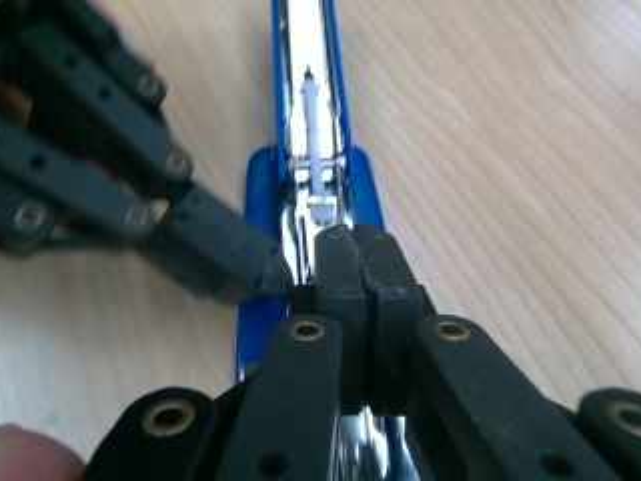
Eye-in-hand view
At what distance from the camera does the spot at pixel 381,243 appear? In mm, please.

92 millimetres

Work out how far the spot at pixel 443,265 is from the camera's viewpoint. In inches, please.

6.6 inches

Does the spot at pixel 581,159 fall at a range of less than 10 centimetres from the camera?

no

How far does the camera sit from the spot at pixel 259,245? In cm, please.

12.4 centimetres

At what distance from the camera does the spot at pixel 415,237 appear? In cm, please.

17.1 centimetres

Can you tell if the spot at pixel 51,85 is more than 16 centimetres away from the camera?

no

